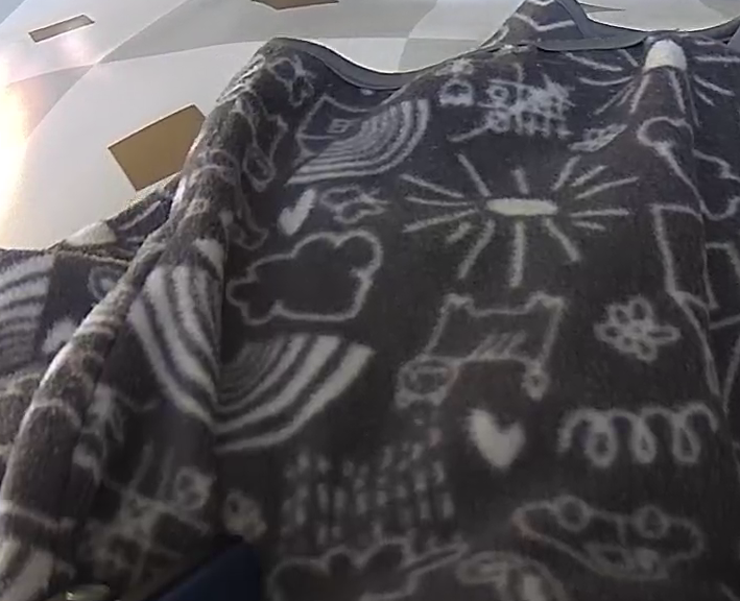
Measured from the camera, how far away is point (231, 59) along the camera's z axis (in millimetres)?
358

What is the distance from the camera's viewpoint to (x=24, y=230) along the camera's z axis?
0.920 ft

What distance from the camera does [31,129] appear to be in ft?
1.146

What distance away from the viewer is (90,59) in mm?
401

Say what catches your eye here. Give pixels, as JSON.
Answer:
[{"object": "dark grey fleece garment", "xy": [547, 317]}]

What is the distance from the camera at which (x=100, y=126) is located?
1.077 ft

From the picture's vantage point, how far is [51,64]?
1.368 feet
